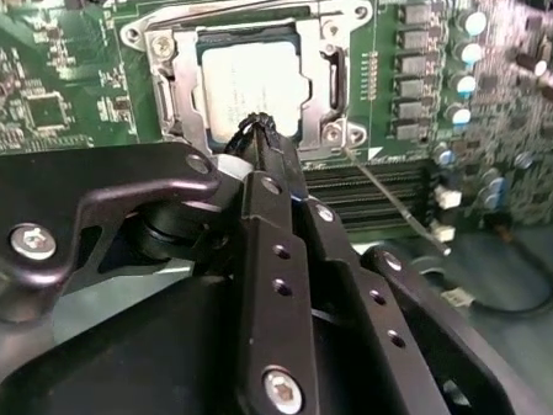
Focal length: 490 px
Judging by eye, pixel (270, 197) is 12.0 cm from the camera.
The cpu at (250, 83) lies at roughly 20.5 cm from the camera.
Between pixel (536, 149) and pixel (113, 266), the object deeper in the scene is pixel (536, 149).
